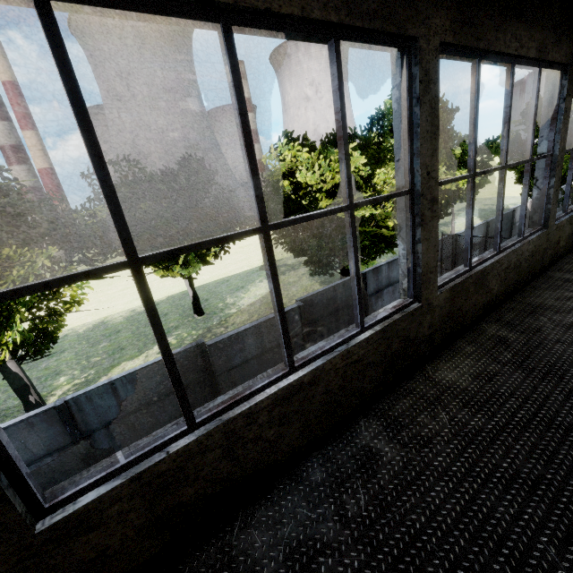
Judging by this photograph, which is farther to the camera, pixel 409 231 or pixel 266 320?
pixel 266 320

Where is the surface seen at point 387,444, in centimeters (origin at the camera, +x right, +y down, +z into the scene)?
(98, 154, 280)

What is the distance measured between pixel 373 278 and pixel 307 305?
3017 mm

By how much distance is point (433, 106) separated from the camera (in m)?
2.88

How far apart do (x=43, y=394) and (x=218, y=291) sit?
1221cm

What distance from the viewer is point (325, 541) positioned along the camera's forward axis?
2.14m

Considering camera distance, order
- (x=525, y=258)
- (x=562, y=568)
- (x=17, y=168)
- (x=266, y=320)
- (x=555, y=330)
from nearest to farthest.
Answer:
(x=562, y=568) → (x=555, y=330) → (x=525, y=258) → (x=266, y=320) → (x=17, y=168)

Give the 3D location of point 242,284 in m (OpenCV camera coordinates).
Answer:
(-3.65, -0.18, 23.59)

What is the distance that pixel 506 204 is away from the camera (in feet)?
120

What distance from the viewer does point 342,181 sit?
256 cm

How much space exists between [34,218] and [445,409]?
13097 mm

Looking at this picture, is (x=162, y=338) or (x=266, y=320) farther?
(x=266, y=320)

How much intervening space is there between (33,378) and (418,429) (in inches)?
733

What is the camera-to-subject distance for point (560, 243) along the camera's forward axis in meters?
6.05

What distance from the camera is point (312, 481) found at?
2.58 m

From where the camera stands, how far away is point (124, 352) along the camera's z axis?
613 inches

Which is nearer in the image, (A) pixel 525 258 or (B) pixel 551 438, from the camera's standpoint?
(B) pixel 551 438

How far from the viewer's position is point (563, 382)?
314cm

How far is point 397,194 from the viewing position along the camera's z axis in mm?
2934

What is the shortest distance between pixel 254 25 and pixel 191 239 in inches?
685

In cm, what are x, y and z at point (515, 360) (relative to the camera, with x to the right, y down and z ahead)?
(287, 93, 359)

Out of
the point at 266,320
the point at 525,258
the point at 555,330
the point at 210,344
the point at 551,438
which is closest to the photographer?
the point at 551,438

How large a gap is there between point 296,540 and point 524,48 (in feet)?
19.6
